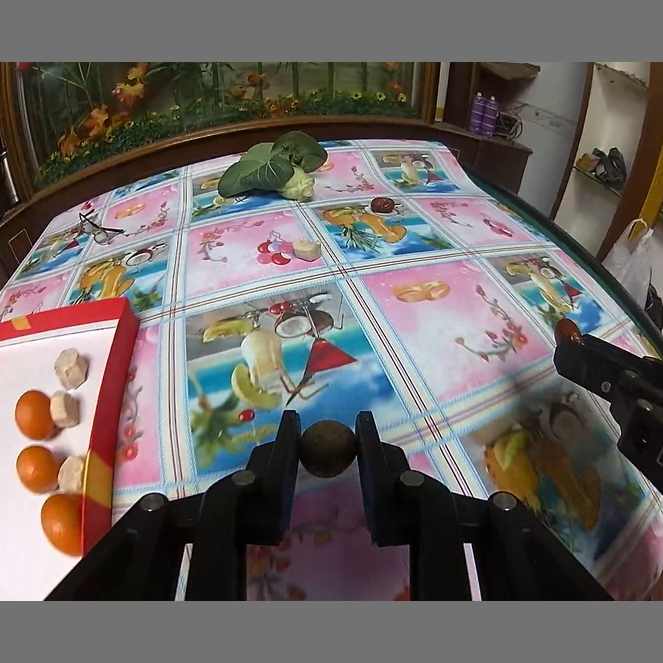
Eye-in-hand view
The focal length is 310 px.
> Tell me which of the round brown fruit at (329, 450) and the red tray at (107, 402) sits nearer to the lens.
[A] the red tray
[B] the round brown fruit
B
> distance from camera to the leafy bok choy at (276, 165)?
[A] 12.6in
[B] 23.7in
A
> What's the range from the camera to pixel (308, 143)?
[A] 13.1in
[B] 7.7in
A
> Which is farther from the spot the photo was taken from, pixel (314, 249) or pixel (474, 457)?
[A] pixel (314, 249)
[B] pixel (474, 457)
A
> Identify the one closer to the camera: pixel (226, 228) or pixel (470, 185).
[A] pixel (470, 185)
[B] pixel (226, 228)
B
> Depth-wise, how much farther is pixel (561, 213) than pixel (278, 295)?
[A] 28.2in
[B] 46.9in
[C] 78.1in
A
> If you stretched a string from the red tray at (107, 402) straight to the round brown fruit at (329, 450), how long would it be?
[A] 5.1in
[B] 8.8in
A
